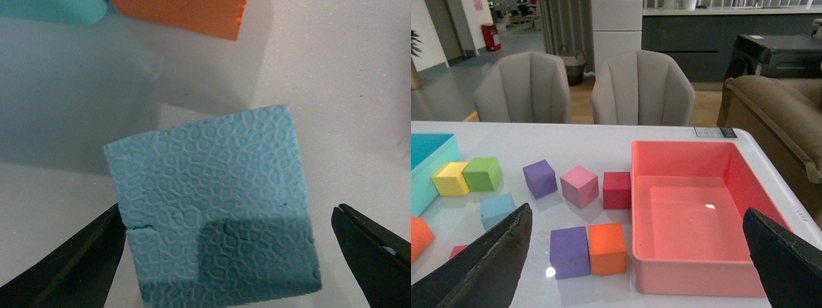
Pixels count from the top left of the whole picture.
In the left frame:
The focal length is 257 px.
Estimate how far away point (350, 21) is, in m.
0.135
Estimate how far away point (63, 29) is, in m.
0.136
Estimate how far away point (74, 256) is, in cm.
6.9
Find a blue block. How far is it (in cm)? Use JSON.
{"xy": [209, 206], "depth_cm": 7.7}
